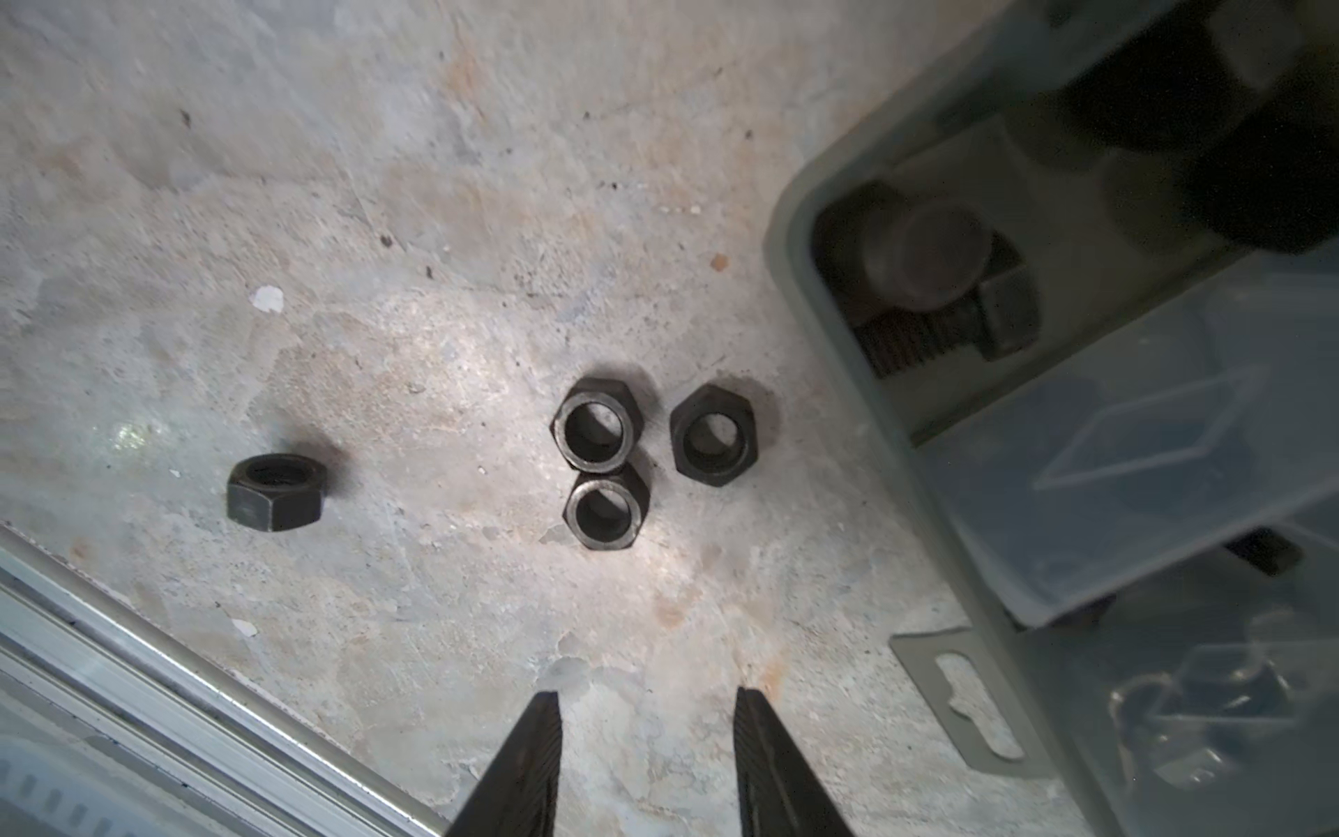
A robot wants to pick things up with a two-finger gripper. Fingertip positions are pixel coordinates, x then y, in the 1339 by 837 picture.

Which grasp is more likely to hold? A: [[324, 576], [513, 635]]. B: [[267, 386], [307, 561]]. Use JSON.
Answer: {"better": "B", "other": "misses"}

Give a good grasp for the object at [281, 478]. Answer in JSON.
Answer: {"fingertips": [[297, 534], [300, 425]]}

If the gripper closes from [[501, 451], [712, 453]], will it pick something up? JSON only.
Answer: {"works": false, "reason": "blocked"}

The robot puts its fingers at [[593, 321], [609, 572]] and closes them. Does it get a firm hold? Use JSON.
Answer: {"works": true}

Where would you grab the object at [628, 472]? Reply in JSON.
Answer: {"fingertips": [[580, 330], [623, 567]]}

